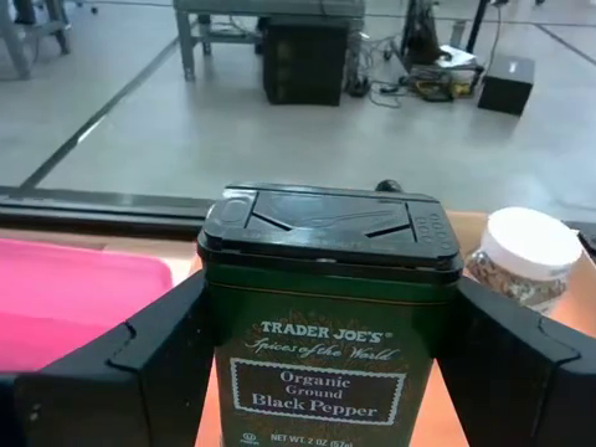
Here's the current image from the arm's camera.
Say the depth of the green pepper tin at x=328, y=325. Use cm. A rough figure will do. approximately 9 centimetres
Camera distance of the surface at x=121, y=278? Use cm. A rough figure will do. approximately 26 centimetres
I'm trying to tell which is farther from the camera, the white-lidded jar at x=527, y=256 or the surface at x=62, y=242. the surface at x=62, y=242
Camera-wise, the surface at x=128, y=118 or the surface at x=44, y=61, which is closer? the surface at x=128, y=118
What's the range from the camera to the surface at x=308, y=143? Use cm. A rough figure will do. approximately 231 centimetres
